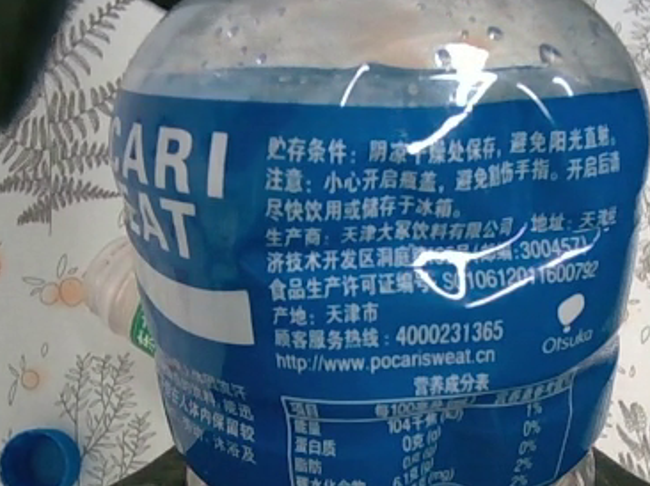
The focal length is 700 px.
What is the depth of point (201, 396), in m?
0.074
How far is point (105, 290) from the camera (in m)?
0.273
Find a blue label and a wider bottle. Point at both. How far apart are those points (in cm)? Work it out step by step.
Blue label: at (382, 290), depth ≈ 6.4 cm
Wider bottle: at (382, 132), depth ≈ 6.0 cm
Offset in the image plane ≈ 1.3 cm
Depth offset = 6.4 - 6.0 = 0.4 cm
Distance = √(offset in the image plane² + depth offset²) = √(1.3² + 0.4²) = 1.4 cm
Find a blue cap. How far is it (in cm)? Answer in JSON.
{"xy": [39, 463], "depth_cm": 29.9}
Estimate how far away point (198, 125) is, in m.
0.062
